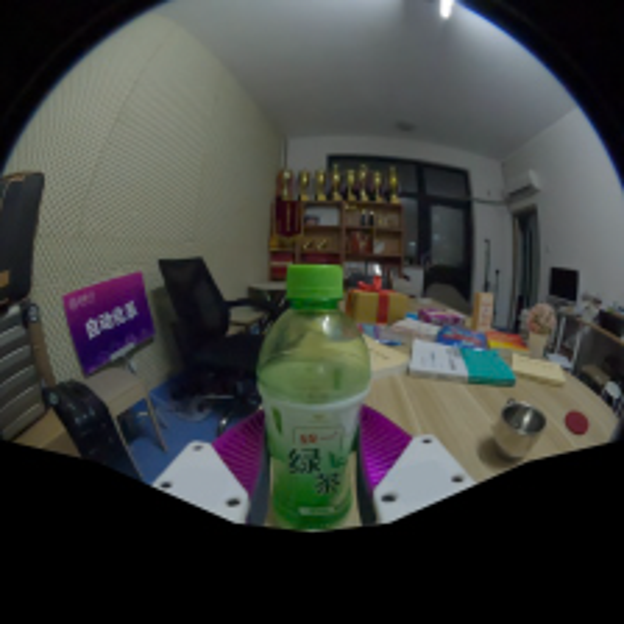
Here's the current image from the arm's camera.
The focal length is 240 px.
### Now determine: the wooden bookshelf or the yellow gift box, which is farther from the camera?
the wooden bookshelf

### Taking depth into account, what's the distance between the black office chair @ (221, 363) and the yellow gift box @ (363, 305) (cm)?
79.5 cm

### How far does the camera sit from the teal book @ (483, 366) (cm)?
44.6 cm

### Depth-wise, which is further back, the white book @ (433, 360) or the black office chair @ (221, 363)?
the black office chair

